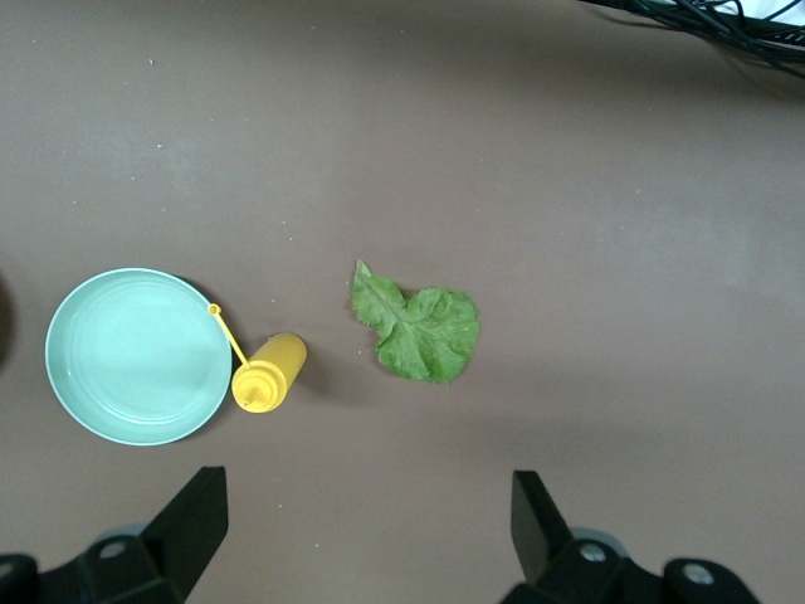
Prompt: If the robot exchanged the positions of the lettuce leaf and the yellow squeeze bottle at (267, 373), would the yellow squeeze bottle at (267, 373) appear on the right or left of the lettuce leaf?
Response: right

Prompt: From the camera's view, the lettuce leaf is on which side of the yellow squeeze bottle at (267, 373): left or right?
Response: right

